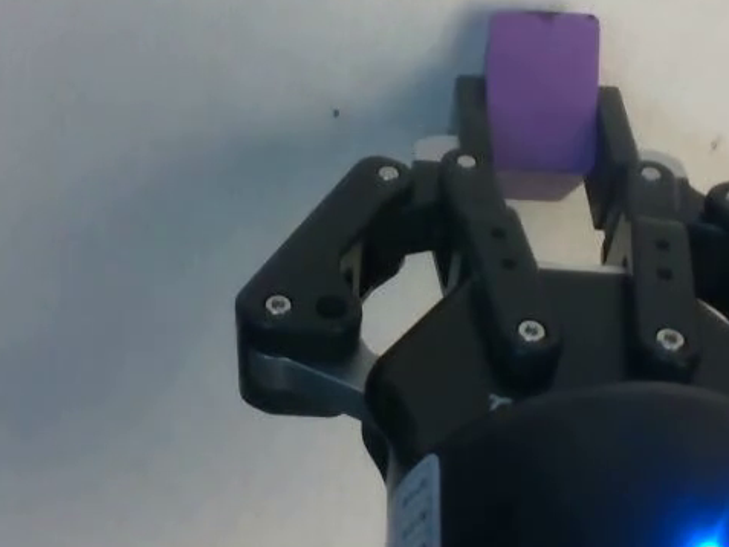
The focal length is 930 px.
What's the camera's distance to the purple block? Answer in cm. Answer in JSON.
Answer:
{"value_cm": 23.3}
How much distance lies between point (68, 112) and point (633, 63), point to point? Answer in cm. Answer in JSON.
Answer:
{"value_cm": 16.4}
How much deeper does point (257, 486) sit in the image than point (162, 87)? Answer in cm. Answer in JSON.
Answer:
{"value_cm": 11.2}
